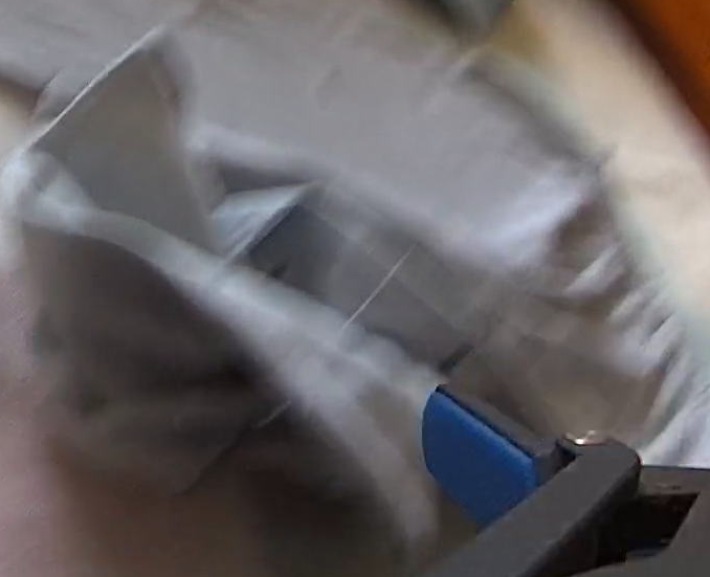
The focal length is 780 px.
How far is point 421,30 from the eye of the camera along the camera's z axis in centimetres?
53.1

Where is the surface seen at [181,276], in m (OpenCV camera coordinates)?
(-0.041, -0.003, 0.184)

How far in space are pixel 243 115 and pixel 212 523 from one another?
0.19 meters

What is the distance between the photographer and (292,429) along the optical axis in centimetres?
23.5

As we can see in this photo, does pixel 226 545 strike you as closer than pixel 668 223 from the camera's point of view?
Yes

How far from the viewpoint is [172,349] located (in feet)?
0.64

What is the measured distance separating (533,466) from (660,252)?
490 millimetres

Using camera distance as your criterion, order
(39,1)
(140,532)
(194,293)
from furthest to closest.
(39,1), (140,532), (194,293)

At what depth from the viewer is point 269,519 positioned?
23.6 centimetres

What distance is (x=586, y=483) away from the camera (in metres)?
0.09

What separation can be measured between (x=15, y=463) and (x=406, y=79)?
0.35 meters

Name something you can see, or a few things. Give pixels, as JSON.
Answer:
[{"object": "grey garment", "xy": [151, 214]}]

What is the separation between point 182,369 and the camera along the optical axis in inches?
7.85

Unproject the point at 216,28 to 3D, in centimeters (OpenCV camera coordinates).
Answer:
(-6.8, -13.2, 37.6)

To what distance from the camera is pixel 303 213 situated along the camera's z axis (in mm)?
262

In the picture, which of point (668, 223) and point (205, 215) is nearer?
point (205, 215)

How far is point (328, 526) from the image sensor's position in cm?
24.8

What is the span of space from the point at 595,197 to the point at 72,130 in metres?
0.36
